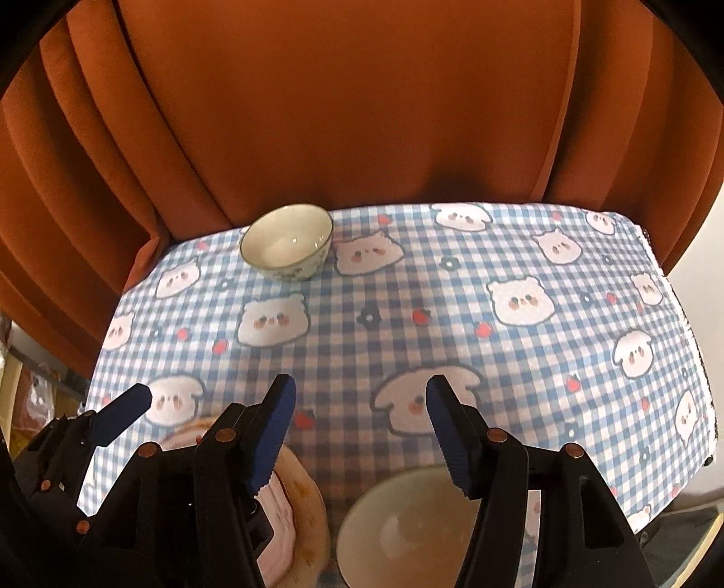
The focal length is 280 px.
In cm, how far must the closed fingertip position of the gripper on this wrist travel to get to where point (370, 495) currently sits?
8.4

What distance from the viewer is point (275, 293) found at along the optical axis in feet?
1.230

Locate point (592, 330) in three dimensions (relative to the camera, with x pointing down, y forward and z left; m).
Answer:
(0.029, 0.293, -0.329)

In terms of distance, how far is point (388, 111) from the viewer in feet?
1.015

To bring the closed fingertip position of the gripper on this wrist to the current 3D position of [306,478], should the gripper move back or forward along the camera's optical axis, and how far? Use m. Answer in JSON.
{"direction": "forward", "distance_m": 0.075}

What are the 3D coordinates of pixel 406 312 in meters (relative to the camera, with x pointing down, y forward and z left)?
(0.003, 0.339, -0.057)

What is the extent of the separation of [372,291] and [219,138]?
32.1cm

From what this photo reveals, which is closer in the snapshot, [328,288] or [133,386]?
[133,386]

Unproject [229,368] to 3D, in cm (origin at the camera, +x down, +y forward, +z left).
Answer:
(7.3, 31.5, 16.3)

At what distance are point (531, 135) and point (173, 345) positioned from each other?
2.079 ft

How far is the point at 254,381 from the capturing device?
0.304 meters

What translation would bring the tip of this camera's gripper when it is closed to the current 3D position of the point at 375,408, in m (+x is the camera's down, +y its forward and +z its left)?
(0.066, 0.148, -0.015)

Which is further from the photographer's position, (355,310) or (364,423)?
(355,310)

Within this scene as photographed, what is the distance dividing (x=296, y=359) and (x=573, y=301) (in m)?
0.396

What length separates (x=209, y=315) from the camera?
36.4 cm

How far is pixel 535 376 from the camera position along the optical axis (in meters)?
0.274

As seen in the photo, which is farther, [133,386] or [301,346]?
[301,346]

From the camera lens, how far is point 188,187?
0.363 m

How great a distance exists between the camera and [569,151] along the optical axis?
0.340 meters

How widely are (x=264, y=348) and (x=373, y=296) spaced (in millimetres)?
152

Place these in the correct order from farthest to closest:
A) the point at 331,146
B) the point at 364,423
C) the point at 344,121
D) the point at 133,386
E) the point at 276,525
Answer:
the point at 331,146 → the point at 344,121 → the point at 364,423 → the point at 276,525 → the point at 133,386

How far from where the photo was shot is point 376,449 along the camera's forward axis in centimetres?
25.3

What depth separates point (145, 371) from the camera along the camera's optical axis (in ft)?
1.051

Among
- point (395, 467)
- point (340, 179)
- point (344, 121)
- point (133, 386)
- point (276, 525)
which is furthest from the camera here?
point (340, 179)

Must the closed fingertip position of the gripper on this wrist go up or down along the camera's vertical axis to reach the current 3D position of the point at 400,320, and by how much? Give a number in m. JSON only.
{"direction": "up", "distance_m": 0.024}

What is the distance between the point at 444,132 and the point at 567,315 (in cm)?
31.8

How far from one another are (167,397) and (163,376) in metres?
0.036
